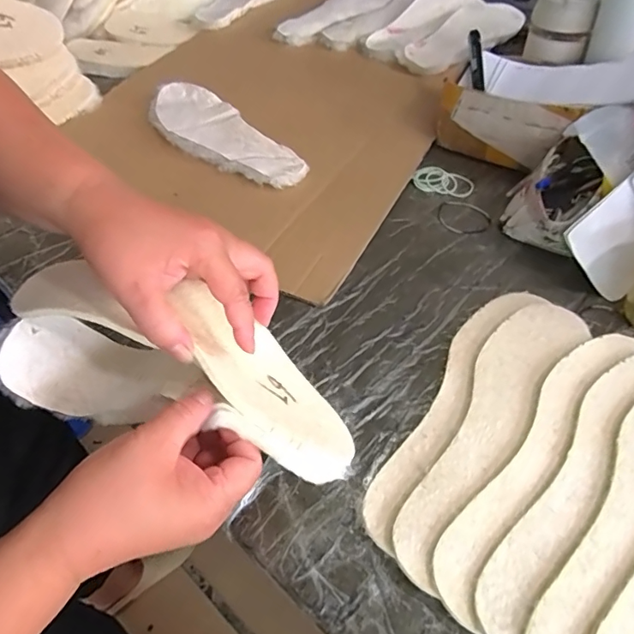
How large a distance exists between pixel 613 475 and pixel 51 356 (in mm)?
408

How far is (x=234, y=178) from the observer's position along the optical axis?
618 millimetres

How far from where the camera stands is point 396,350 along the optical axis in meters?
0.45

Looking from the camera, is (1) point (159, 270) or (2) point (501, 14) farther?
(2) point (501, 14)

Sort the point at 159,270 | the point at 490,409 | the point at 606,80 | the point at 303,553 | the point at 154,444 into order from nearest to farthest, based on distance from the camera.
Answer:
the point at 154,444 < the point at 159,270 < the point at 303,553 < the point at 490,409 < the point at 606,80

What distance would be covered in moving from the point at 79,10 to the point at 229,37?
27.5cm

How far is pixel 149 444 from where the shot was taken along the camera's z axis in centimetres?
26.2

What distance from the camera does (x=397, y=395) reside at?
16.32 inches

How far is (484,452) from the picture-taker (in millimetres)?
364

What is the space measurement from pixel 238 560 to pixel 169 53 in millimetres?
1009

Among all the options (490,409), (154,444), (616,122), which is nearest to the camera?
(154,444)

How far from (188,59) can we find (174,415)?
31.79 inches

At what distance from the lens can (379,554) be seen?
327mm

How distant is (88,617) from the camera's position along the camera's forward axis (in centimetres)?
59.6

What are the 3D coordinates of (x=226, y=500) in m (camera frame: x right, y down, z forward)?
(-0.050, 0.101, 0.272)

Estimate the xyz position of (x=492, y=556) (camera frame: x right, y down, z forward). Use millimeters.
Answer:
(111, 151, 311)

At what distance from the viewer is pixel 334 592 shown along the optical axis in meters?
0.31

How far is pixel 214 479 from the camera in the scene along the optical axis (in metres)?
0.27

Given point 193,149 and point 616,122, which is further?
point 193,149

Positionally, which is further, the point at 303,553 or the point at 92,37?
the point at 92,37

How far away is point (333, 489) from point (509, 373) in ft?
0.58

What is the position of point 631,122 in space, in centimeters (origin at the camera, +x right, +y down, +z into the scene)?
(33.0, -20.4, 51.7)

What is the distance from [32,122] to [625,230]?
1.678ft
